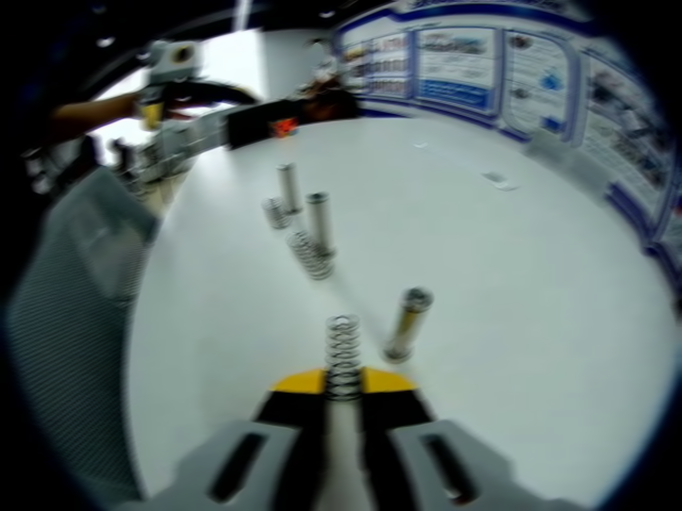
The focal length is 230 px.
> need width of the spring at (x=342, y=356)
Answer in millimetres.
My estimate is 16 mm.
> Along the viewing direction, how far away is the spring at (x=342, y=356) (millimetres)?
It's about 129 mm away.
